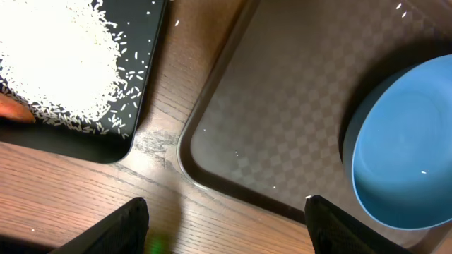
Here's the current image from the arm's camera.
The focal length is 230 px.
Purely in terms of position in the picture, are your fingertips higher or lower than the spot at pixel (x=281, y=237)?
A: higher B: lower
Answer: A
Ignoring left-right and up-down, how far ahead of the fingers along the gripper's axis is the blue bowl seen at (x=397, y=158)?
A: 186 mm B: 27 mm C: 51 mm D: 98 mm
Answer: A
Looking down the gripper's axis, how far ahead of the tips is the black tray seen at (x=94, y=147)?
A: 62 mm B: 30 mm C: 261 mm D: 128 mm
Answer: D
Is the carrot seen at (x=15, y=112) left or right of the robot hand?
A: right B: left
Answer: B
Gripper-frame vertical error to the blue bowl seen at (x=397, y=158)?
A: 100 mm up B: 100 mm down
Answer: B
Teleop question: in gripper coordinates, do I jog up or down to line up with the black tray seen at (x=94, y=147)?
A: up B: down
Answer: B
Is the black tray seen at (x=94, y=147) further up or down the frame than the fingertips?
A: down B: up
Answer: B
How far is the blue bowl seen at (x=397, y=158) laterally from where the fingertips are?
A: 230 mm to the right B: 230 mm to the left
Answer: A
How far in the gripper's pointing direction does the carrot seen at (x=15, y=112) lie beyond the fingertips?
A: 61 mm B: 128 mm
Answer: B
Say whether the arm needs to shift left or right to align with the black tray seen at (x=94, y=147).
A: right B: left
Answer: B
